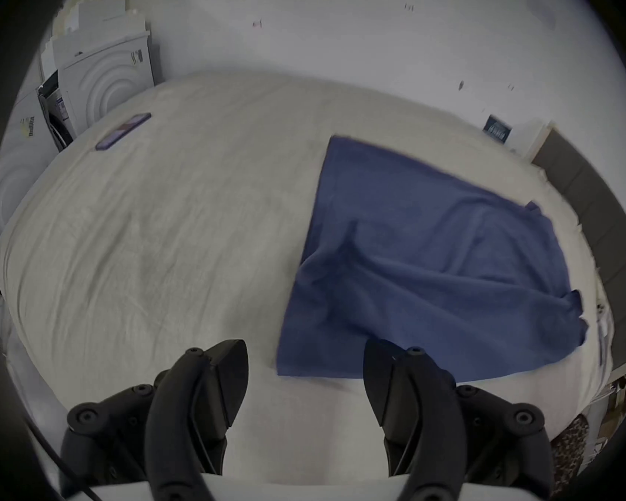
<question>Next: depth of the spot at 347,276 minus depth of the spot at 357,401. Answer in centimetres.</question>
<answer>5.6</answer>
